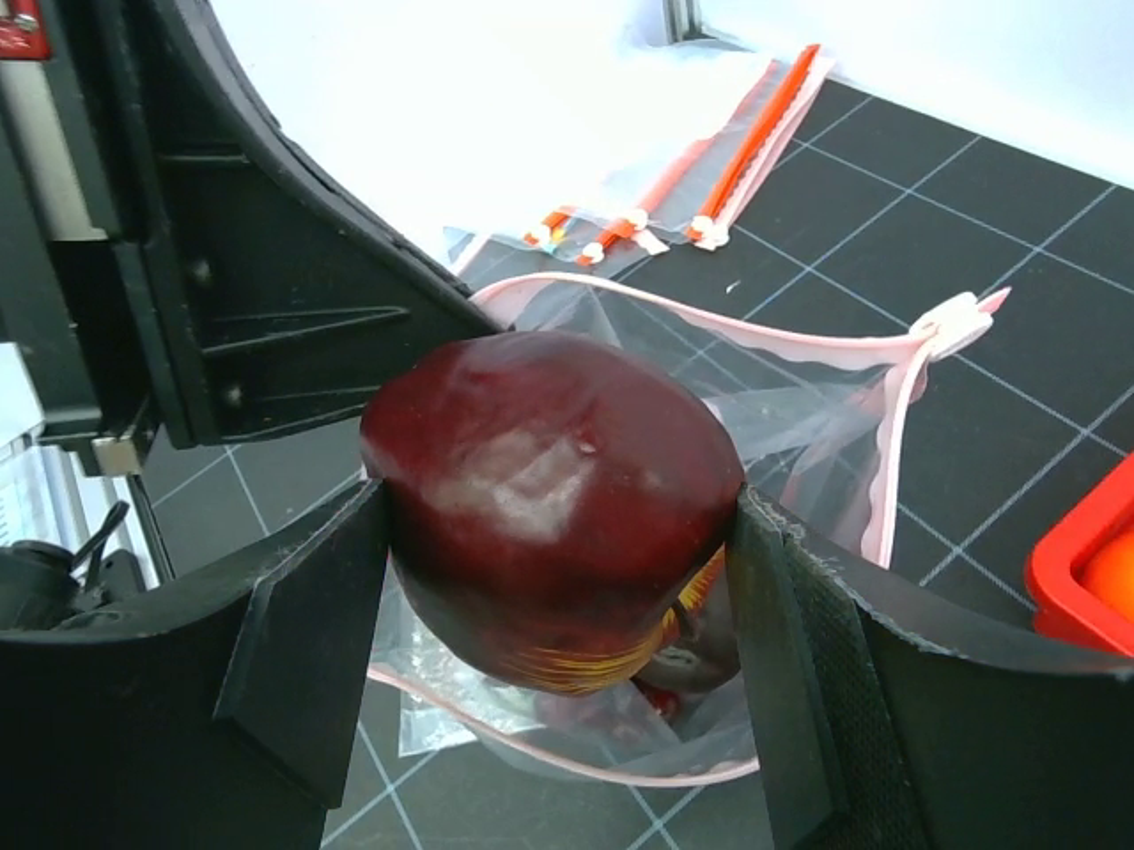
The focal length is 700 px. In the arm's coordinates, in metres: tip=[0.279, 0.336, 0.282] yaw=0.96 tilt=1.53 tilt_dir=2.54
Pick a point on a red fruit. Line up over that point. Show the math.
Red fruit: at (564, 482)
Going straight down, the gripper lands at: (556, 507)
Offset right in the picture: about 0.008 m
Offset up in the picture: about -0.010 m (measured in the arm's xy plane; from this camera angle, the point appears above the landing spot)
Picture right, in the arm's axes = (cos(yaw), sin(yaw)) = (cos(0.96), sin(0.96)) = (0.574, 0.819)
Picture up, in the arm's axes = (-sin(yaw), cos(yaw)) = (-0.819, 0.574)
Move = offset right * picture right + offset up * picture up = 0.008 * (0.574, 0.819) + (-0.010) * (-0.819, 0.574) = (0.013, 0.001) m
Goal = tip + move = (0.279, 0.336) + (0.013, 0.001) = (0.292, 0.337) m
Distance to move = sqrt(0.013^2 + 0.001^2) = 0.013 m
Lined up to begin with (within 0.02 m)? 0.013 < 0.02, so yes
